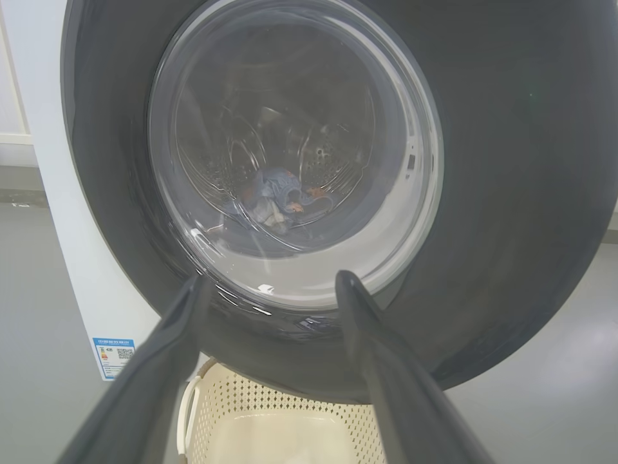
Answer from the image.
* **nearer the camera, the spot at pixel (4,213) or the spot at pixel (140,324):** The spot at pixel (140,324).
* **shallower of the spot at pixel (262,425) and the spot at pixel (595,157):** The spot at pixel (595,157).
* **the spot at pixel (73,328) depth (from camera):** 66 cm.
